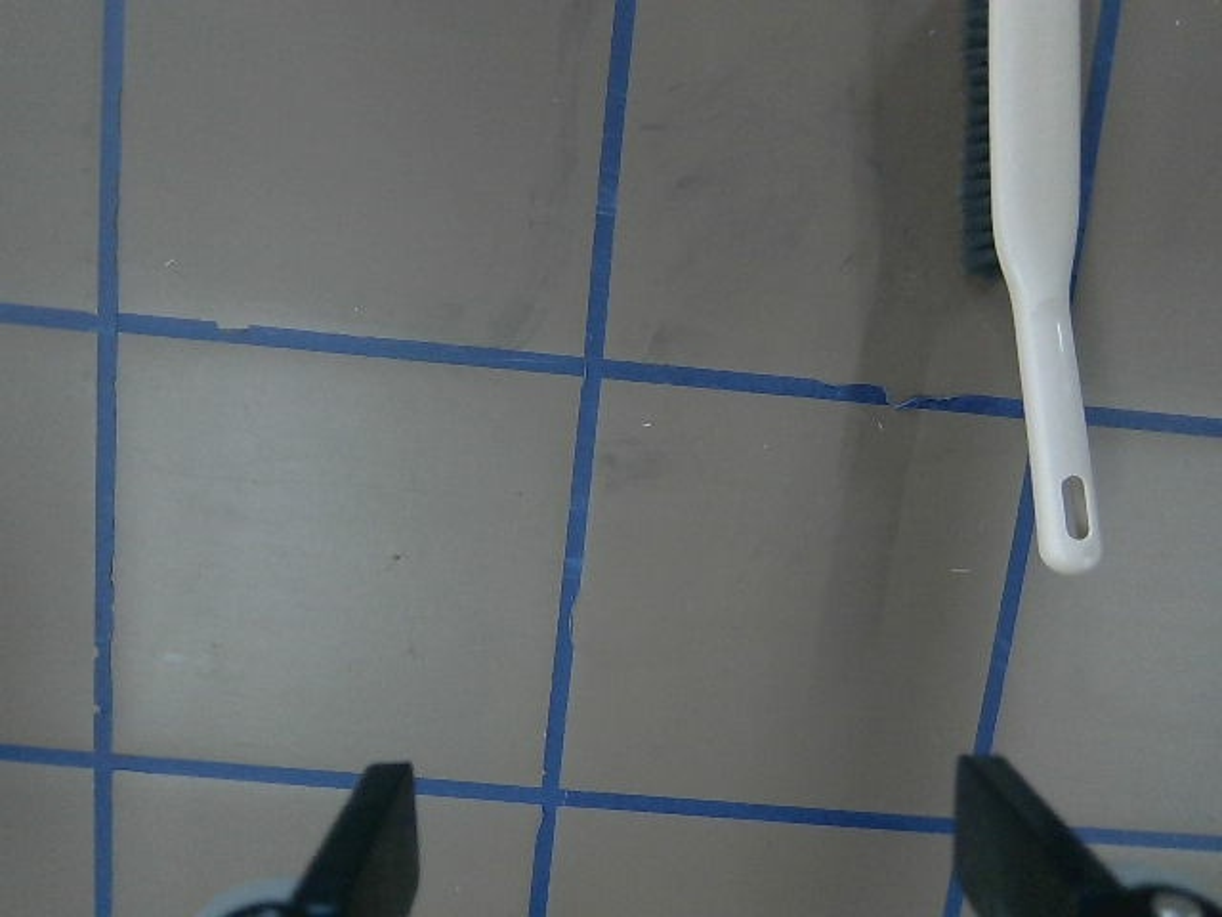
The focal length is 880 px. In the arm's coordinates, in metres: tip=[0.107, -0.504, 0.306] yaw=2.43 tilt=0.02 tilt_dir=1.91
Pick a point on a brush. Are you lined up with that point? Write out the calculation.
Brush: at (1020, 42)
Where the gripper would land: (628, 508)
Offset right in the picture ≈ 0.172 m
Offset up in the picture ≈ 0.212 m
Picture right, in the arm's axes = (cos(yaw), sin(yaw)) = (cos(2.43), sin(2.43)) = (-0.757, 0.653)
Picture up, in the arm's axes = (-sin(yaw), cos(yaw)) = (-0.653, -0.757)
Move = offset right · picture right + offset up · picture up = 0.172 · (-0.757, 0.653) + 0.212 · (-0.653, -0.757) = (-0.269, -0.048) m
Goal = tip + move = (0.107, -0.504) + (-0.269, -0.048) = (-0.162, -0.552) m
Length of the move = √((-0.269)² + (-0.048)²) = 0.273 m
Lined up (within 0.02 m)? 0.273 ≥ 0.02, so no
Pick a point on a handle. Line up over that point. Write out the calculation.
Handle: at (1062, 478)
Where the gripper would land: (628, 508)
Offset right in the picture ≈ 0.187 m
Offset up in the picture ≈ 0.023 m
Picture right, in the arm's axes = (cos(yaw), sin(yaw)) = (cos(2.43), sin(2.43)) = (-0.757, 0.653)
Picture up, in the arm's axes = (-sin(yaw), cos(yaw)) = (-0.653, -0.757)
Move = offset right · picture right + offset up · picture up = 0.187 · (-0.757, 0.653) + 0.023 · (-0.653, -0.757) = (-0.157, 0.105) m
Goal = tip + move = (0.107, -0.504) + (-0.157, 0.105) = (-0.050, -0.399) m
Length of the move = √((-0.157)² + 0.105²) = 0.189 m
Lined up before moving (within 0.02 m)? 0.189 ≥ 0.02, so no
